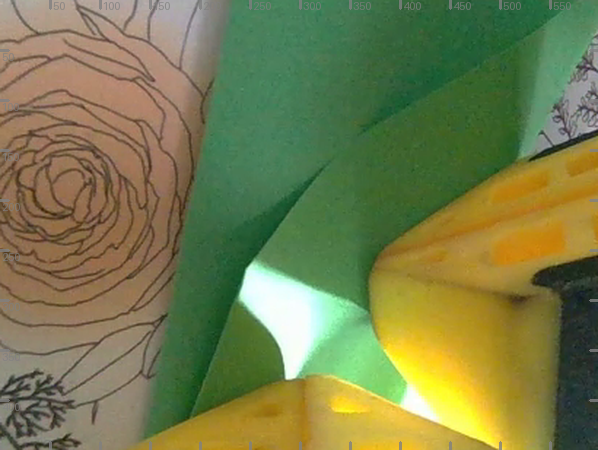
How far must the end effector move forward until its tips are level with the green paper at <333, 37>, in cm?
2.1 centimeters

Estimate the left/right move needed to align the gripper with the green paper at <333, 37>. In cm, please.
right: 0.4 centimeters

